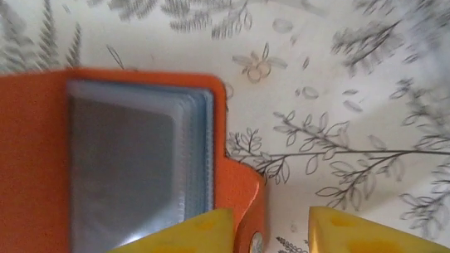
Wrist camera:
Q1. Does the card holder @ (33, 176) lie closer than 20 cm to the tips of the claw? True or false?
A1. True

